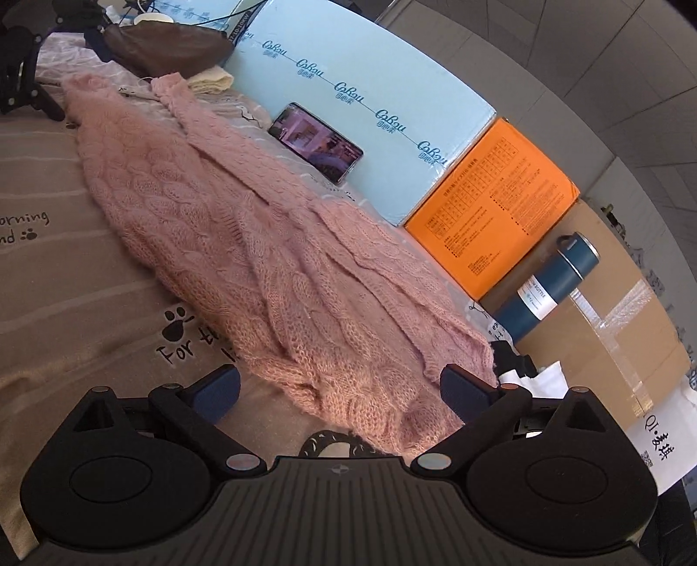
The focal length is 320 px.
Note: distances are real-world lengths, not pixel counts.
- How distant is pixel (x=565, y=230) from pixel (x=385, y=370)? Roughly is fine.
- 49 centimetres.
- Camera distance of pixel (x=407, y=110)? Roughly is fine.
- 47 centimetres.
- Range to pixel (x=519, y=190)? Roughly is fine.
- 49 centimetres.
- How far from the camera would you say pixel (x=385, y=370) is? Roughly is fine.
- 18 centimetres.
